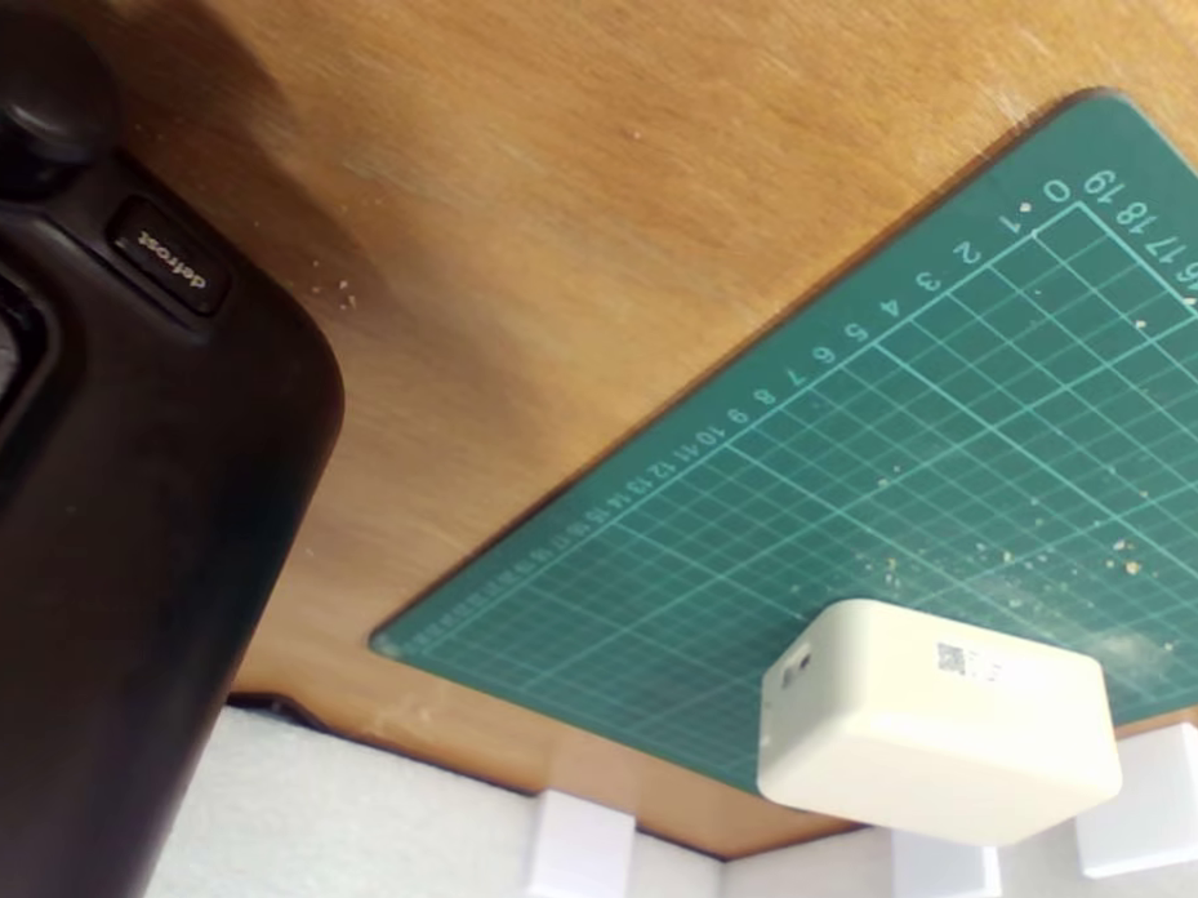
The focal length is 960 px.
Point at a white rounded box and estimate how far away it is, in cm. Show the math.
Location: (932, 718)
Edges: (762, 688), (1118, 765)
Size in the image = √((1118 - 762)² + (765 - 688)²) = 364 px
True size ≈ 15.9 cm
Distance from the camera = focal length × true size / size in the image = 960 × 15.9 / 364 = 41.9 cm
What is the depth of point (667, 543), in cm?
40.0
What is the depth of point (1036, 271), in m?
0.27
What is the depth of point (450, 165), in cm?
26.5
